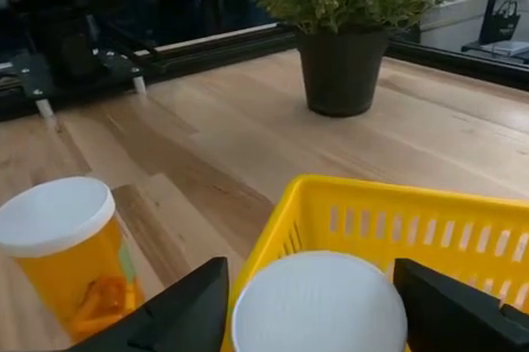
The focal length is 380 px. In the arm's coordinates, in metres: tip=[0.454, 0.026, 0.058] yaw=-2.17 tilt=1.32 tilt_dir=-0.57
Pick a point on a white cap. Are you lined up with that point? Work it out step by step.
White cap: at (318, 328)
Going straight down, the gripper lands at: (317, 271)
Offset right in the picture ≈ 0.000 m
Offset up in the picture ≈ -0.021 m
Picture right, in the arm's axes = (cos(yaw), sin(yaw)) = (cos(-2.17), sin(-2.17)) = (-0.564, -0.826)
Picture up, in the arm's axes = (-sin(yaw), cos(yaw)) = (0.826, -0.564)
Move = offset right × picture right + offset up × picture up = 0.000 × (-0.564, -0.826) + (-0.021) × (0.826, -0.564) = (-0.017, 0.012) m
Target = tip + move = (0.454, 0.026) + (-0.017, 0.012) = (0.437, 0.038) m
Length of the move = √((-0.017)² + 0.012²) = 0.021 m
Lined up (within 0.02 m)? 0.021 ≥ 0.02, so no
